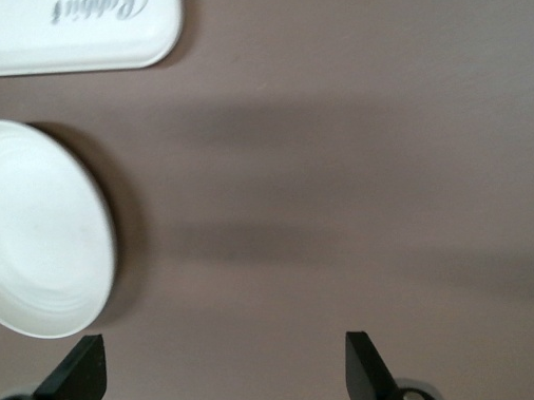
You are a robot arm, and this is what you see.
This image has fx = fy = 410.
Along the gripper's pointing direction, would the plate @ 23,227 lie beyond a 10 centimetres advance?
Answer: Yes
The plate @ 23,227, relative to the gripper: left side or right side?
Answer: left
